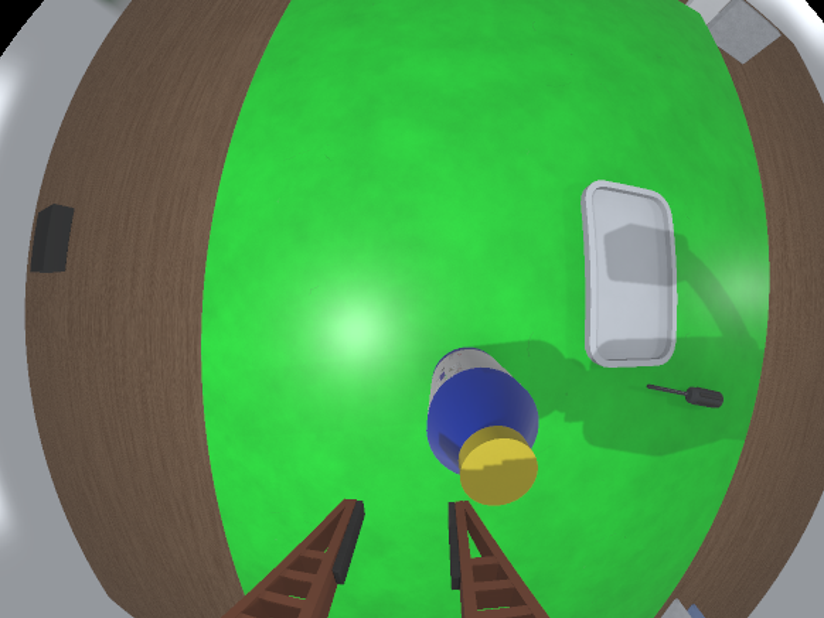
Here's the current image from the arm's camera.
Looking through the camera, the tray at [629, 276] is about 24 cm away.
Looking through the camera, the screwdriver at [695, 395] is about 24 cm away.
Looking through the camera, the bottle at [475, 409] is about 14 cm away.
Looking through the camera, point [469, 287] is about 26 cm away.
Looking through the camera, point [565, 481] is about 27 cm away.
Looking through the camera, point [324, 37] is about 23 cm away.
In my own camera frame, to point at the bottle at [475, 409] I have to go up.
